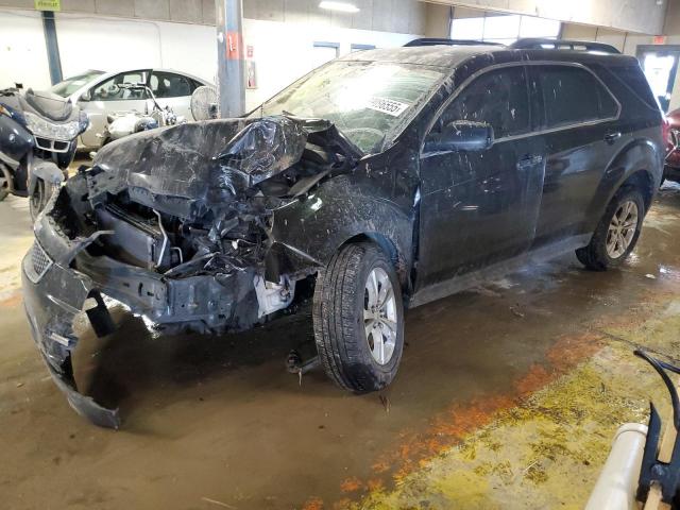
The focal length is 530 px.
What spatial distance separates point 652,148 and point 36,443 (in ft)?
15.5

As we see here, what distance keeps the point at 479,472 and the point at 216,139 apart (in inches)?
74.6

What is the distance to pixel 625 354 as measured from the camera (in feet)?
10.8

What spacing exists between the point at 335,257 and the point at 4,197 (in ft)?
17.1

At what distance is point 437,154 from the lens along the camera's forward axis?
294cm

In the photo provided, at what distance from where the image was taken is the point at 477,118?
3.15 meters

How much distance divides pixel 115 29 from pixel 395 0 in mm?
9224

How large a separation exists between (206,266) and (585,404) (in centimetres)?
205

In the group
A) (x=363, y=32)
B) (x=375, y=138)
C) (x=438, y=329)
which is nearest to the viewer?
(x=375, y=138)

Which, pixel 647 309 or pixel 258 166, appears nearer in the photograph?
pixel 258 166

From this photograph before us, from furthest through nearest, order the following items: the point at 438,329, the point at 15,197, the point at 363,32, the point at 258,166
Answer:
the point at 363,32, the point at 15,197, the point at 438,329, the point at 258,166

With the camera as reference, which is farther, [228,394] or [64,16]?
[64,16]

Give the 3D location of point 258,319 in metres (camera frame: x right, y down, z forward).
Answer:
(-0.40, 0.32, 2.64)

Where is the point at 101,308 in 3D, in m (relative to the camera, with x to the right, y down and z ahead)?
(-1.34, 0.30, 3.00)

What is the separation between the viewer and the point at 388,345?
9.30ft

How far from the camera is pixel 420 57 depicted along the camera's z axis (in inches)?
132

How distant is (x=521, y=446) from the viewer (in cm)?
243

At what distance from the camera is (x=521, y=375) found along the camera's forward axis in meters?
3.02

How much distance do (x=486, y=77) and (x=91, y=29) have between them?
1076 cm

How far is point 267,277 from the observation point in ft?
8.04

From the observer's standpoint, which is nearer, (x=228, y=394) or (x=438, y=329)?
(x=228, y=394)

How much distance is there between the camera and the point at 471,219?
3160 millimetres

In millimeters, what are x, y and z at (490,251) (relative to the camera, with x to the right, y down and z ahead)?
(955, -24, 3393)
